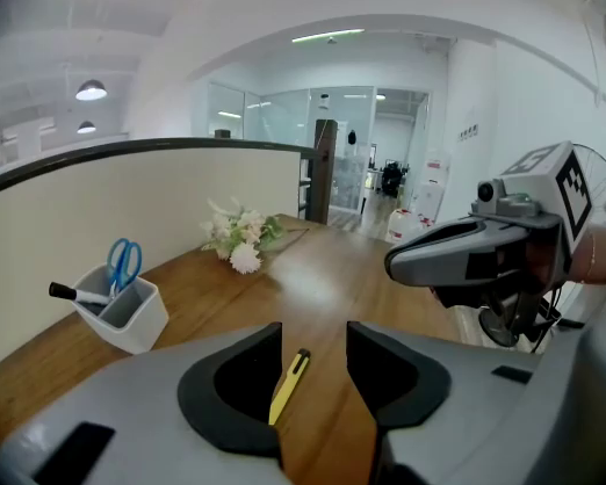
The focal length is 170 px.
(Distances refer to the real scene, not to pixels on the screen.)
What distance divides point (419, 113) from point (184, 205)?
394.6 cm

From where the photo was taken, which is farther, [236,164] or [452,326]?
[236,164]

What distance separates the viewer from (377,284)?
335 mm

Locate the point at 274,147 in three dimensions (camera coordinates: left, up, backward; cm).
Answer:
(12.2, 39.3, -67.0)

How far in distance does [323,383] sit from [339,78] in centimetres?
375.9

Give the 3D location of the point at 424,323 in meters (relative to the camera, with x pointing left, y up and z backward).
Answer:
(-0.201, -0.138, -0.242)

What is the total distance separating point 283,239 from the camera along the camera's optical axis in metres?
0.500

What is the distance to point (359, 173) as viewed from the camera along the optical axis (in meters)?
2.992

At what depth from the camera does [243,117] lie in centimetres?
299.8

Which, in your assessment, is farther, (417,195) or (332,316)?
(417,195)

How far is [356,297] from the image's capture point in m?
0.304

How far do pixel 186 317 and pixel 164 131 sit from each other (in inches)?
149.12

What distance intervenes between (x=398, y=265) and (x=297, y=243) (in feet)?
1.245

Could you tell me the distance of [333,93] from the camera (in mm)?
2546

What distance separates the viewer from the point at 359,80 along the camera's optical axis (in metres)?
2.213

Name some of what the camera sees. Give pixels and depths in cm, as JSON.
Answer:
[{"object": "knife", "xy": [288, 384], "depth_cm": 16.9}, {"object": "beige partition wall", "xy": [174, 190], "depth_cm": 36.5}]

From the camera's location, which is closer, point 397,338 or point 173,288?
point 397,338

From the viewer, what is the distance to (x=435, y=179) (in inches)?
68.02
